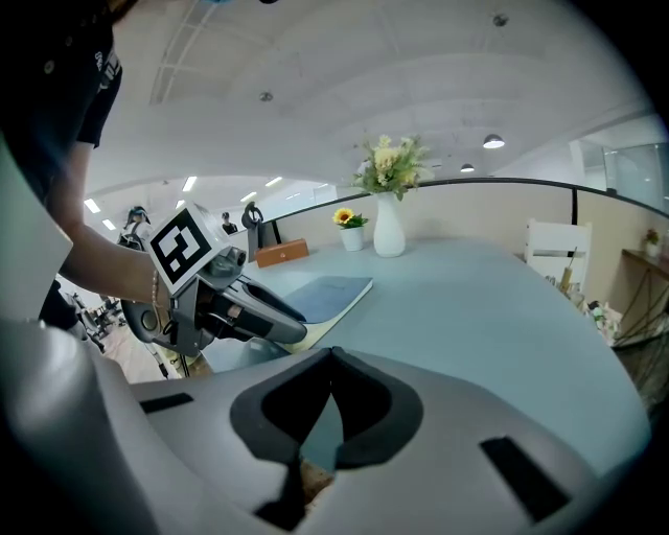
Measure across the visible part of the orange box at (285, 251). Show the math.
True span ~ 24.8 cm
Edges: (255, 259), (307, 246)
Span in the image = sqrt((307 - 255)**2 + (259 - 246)**2) = 54 px
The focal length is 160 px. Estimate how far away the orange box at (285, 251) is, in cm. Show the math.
Distance = focal length * true span / span in the image = 160 * 24.8 / 54 = 73.5 cm
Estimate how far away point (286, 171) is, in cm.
319.4
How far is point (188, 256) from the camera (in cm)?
10.8
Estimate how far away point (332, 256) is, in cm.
63.9
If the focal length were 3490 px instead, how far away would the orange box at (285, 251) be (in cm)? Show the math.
Distance = focal length * true span / span in the image = 3490 * 24.8 / 54 = 1602.8 cm
